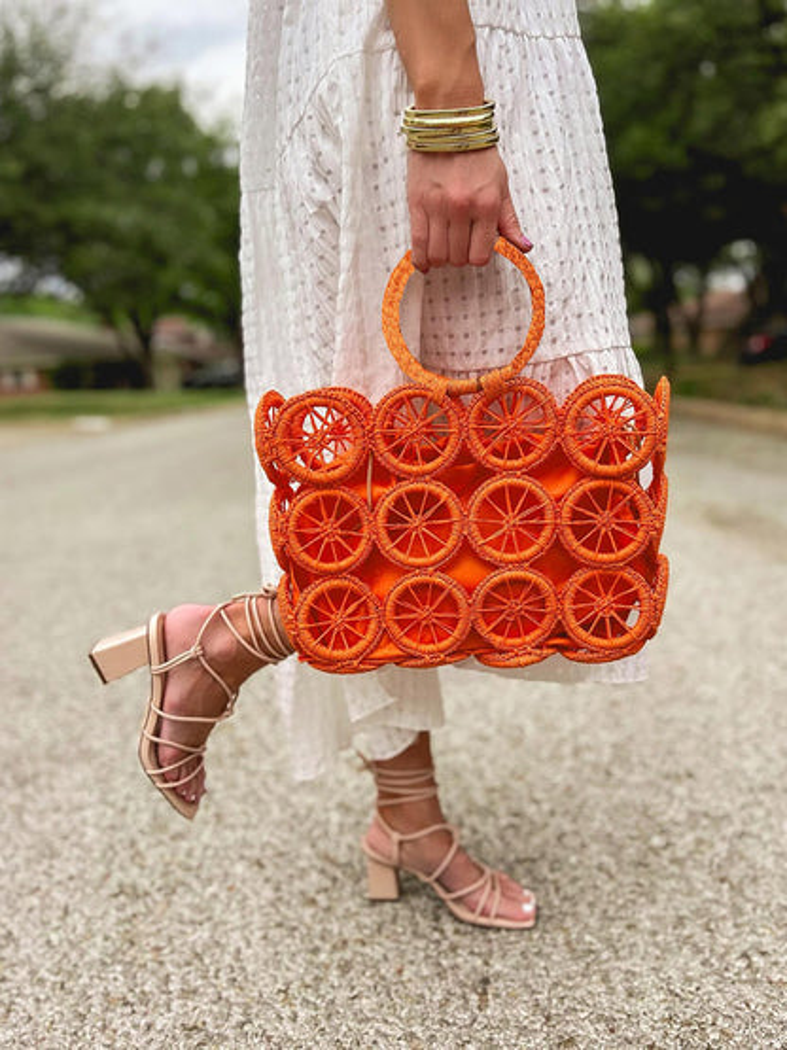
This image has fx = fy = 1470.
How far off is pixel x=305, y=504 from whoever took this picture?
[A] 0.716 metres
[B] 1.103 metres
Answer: [B]
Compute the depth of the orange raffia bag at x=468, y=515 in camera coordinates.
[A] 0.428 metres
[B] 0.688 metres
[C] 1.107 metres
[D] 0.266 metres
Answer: [C]
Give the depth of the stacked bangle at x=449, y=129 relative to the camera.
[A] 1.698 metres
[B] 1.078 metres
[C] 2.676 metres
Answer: [B]
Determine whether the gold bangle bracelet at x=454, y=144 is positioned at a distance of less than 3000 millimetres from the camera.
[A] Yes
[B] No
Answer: [A]
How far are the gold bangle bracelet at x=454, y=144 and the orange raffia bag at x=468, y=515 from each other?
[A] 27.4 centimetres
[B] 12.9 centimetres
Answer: [A]
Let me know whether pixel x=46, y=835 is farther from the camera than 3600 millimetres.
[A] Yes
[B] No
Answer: [B]
